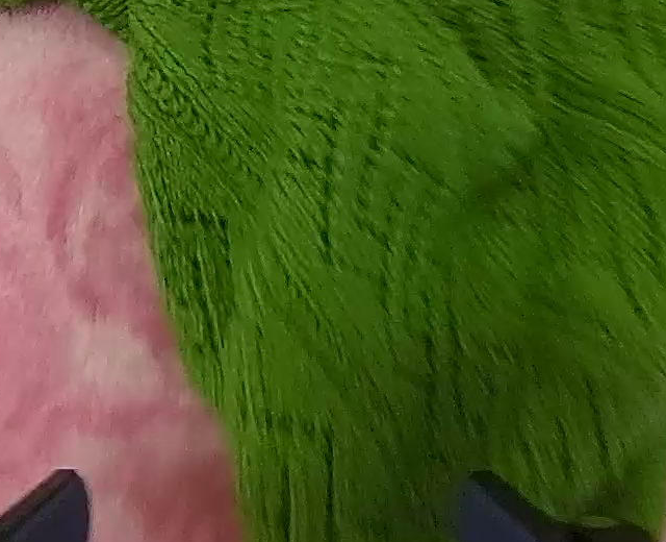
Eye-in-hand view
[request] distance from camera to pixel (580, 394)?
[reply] 208 millimetres
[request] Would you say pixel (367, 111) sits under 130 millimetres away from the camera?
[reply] no
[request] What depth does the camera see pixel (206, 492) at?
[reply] 217 millimetres
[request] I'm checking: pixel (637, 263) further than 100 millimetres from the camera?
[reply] yes
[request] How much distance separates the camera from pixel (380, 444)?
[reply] 199 millimetres
